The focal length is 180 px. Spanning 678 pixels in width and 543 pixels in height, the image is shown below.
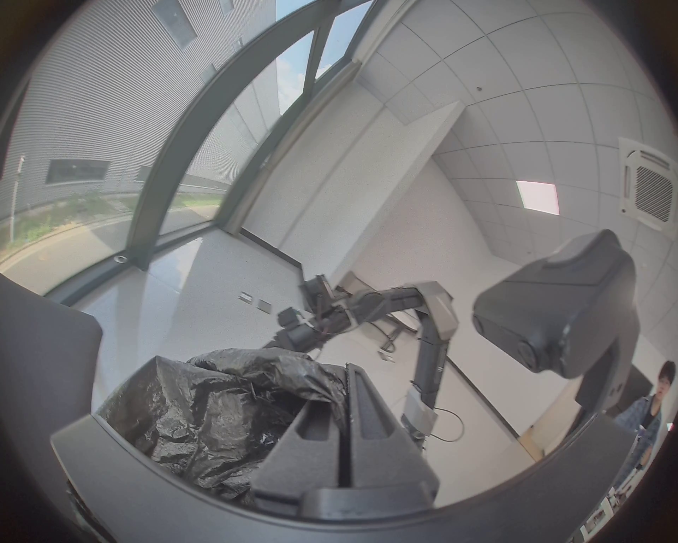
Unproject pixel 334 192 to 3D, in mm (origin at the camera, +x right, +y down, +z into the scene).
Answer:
(-73, -1190, 2575)

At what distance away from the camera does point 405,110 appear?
2093 mm

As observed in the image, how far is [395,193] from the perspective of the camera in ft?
5.40

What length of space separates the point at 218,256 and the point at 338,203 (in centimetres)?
181.2

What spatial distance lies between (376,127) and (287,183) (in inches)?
65.26

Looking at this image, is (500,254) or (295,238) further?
(500,254)

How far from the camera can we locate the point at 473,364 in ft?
10.34

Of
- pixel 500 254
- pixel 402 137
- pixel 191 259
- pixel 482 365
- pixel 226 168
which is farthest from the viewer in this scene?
pixel 500 254

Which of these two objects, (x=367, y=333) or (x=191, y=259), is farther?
(x=367, y=333)

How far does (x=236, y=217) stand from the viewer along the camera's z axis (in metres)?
2.10

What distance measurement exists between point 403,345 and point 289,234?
252.1 centimetres

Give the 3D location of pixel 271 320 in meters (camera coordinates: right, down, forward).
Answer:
(-0.510, 0.360, 1.311)

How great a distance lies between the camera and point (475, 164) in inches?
83.72

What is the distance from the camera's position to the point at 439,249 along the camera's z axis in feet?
11.23

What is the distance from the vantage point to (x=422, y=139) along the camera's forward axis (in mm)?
1673

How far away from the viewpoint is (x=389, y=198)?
1648mm

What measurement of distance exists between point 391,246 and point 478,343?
2.96 meters

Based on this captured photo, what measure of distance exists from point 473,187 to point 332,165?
2482 millimetres

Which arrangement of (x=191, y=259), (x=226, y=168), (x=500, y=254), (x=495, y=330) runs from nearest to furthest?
(x=495, y=330), (x=191, y=259), (x=226, y=168), (x=500, y=254)

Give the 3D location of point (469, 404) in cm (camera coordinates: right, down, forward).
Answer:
(247.0, 250.2, 250.3)

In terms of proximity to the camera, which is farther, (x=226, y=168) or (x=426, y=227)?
(x=426, y=227)

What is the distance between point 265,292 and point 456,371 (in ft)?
14.16

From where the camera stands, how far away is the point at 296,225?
264.9 centimetres
